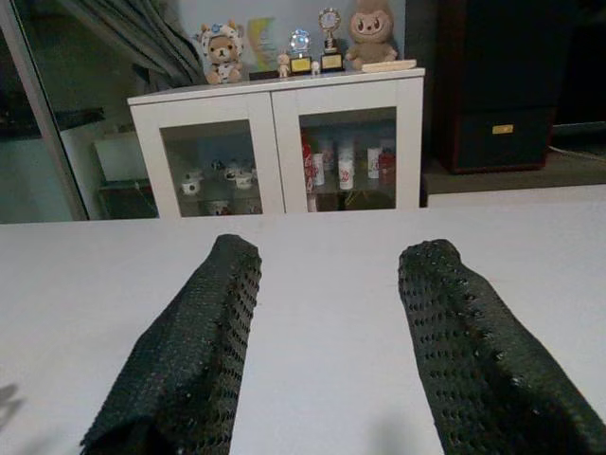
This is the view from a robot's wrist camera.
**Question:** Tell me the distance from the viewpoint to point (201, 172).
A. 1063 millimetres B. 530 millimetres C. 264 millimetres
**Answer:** A

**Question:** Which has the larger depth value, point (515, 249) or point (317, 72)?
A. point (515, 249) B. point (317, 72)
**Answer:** B

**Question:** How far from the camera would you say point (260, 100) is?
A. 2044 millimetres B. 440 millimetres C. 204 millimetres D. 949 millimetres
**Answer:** D

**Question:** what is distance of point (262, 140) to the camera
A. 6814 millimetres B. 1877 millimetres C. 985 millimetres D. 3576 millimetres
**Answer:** C

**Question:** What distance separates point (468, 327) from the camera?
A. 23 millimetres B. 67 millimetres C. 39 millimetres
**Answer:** B

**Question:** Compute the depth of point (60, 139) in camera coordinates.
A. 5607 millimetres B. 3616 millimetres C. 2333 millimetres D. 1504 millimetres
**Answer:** D

